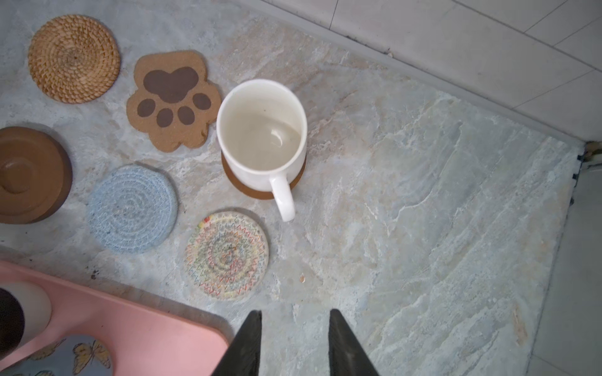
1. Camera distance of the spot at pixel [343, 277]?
28.7 centimetres
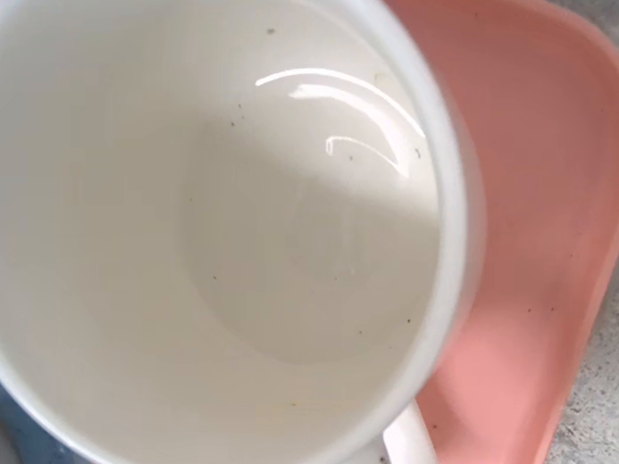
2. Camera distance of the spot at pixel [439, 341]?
8.9 centimetres
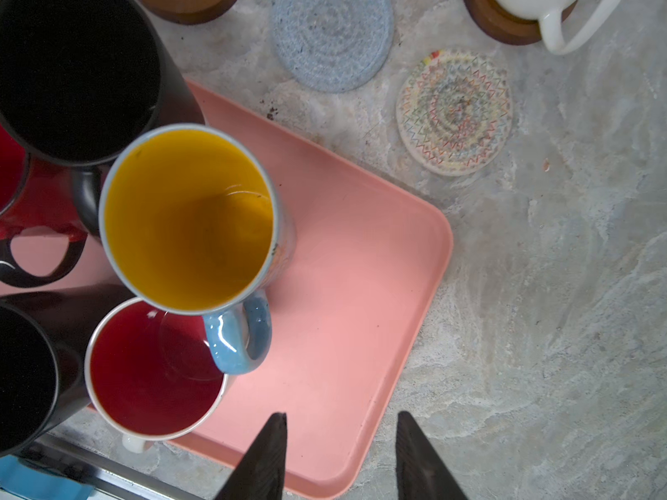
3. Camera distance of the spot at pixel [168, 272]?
16.2 centimetres
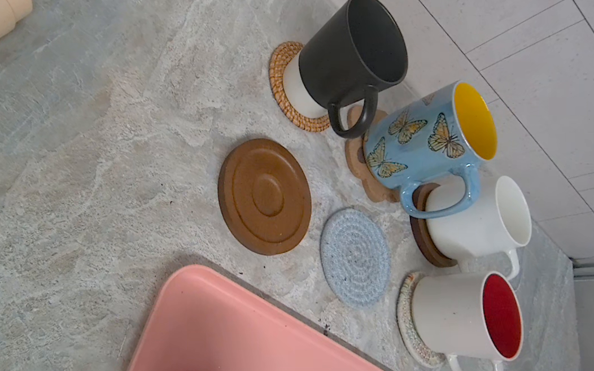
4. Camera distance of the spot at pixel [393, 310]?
48.1 centimetres
